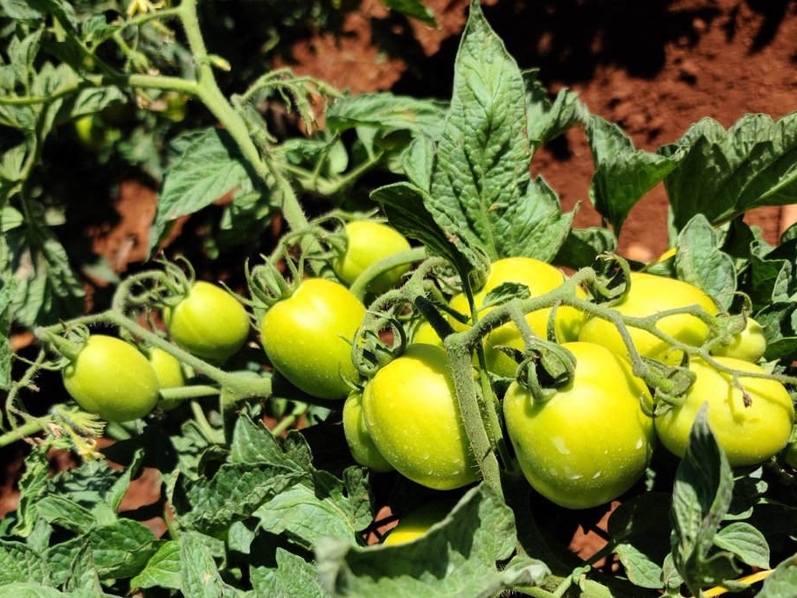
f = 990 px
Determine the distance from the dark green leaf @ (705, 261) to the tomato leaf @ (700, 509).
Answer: around 13.7 centimeters
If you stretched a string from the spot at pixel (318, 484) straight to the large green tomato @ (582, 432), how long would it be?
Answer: around 14.2 centimeters
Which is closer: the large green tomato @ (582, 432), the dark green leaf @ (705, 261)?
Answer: the large green tomato
